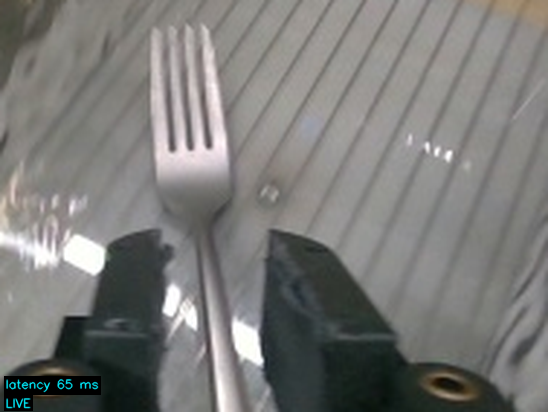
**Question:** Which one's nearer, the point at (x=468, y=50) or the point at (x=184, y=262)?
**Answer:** The point at (x=184, y=262) is nearer the lens.

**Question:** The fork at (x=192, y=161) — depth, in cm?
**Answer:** Depth: 19.5 cm.

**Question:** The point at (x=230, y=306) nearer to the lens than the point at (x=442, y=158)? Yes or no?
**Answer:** yes

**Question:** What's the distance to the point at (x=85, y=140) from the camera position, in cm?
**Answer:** Maybe 20.0 cm.

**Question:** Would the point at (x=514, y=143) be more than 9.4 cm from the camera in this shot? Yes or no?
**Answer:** yes

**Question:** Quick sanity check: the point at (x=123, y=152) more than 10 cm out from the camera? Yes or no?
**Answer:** yes

